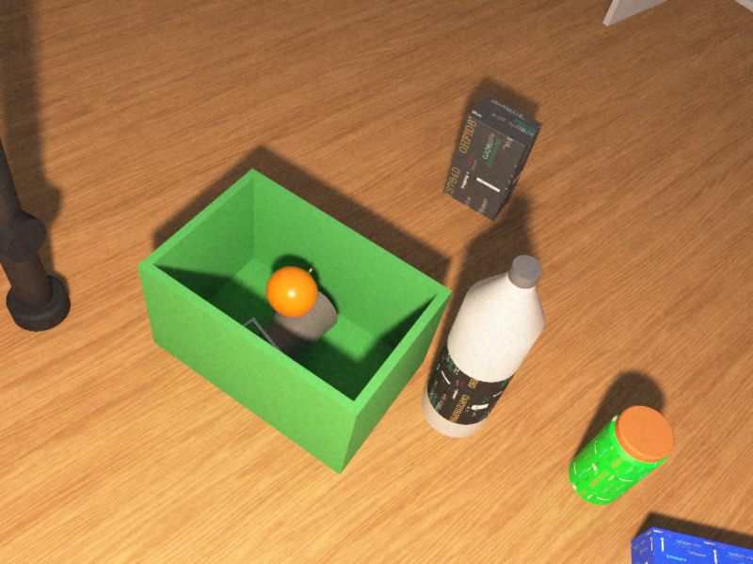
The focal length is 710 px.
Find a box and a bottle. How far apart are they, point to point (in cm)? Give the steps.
Box: at (490, 156), depth: about 105.5 cm
Bottle: at (484, 349), depth: about 74.0 cm
Gap in the image plane: about 26.4 cm
Depth gap = 105.5 - 74.0 = 31.5 cm
Total distance = sqrt(gap in the image plane^2 + depth gap^2) = sqrt(26.4^2 + 31.5^2) = 41.1 cm
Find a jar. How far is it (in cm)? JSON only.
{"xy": [621, 454], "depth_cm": 78.2}
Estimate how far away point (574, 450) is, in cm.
92.6
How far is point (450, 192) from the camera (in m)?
1.15
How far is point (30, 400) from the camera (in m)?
0.86
